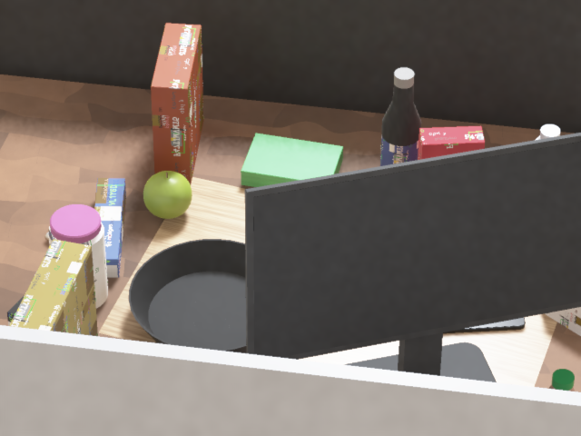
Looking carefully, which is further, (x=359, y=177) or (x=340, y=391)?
(x=359, y=177)

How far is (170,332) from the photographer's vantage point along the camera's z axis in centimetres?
319.0

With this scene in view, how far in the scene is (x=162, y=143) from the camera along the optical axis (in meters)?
3.390

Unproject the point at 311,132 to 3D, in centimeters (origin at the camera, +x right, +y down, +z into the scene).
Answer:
(3.4, -13.9, 354.6)

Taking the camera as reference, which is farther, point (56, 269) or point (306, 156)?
point (306, 156)

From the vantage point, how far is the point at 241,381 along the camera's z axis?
7.918ft

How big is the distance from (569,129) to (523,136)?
8.9 cm

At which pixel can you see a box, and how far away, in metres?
(112, 219), 3.327 metres

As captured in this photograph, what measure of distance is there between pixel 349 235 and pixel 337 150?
62.7 centimetres

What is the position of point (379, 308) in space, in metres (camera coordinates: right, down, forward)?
(0.120, 0.121, 2.954)

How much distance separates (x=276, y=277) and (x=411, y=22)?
763 millimetres

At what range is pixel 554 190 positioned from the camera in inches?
114.02

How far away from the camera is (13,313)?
122.78 inches

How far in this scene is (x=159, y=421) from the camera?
247.6 cm

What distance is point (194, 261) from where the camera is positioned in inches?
129.26

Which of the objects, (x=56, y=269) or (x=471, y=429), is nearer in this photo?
(x=471, y=429)

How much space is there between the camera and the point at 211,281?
327.3cm

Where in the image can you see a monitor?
(414, 255)

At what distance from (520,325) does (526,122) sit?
497 mm
